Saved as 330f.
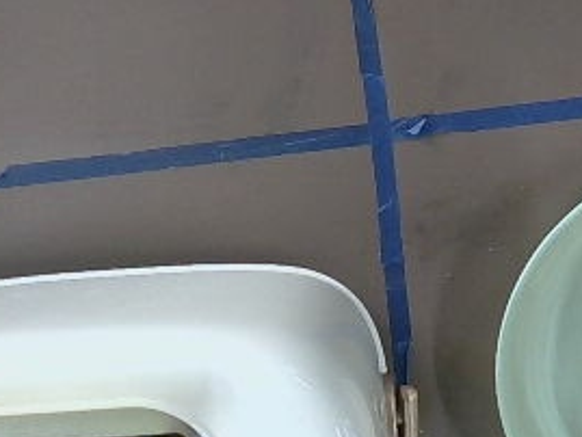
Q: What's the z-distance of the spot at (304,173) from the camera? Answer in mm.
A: 472 millimetres.
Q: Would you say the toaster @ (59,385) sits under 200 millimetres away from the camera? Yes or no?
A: No.
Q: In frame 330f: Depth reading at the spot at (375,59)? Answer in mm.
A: 462 millimetres.
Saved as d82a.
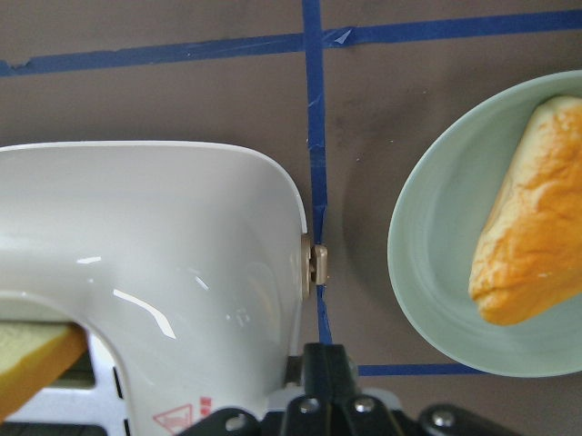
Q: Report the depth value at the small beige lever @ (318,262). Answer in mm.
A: 247 millimetres.
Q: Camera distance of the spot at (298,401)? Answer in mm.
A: 114 millimetres.
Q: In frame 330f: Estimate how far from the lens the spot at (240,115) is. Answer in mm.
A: 471 millimetres.
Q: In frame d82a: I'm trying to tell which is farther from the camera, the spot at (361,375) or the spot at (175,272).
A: The spot at (361,375).
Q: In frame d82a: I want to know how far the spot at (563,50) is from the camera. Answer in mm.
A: 236 millimetres.
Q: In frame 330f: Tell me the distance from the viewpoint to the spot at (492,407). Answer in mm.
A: 480 millimetres.
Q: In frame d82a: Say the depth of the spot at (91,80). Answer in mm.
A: 260 millimetres.
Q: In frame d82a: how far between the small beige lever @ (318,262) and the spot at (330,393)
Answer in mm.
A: 128 millimetres.
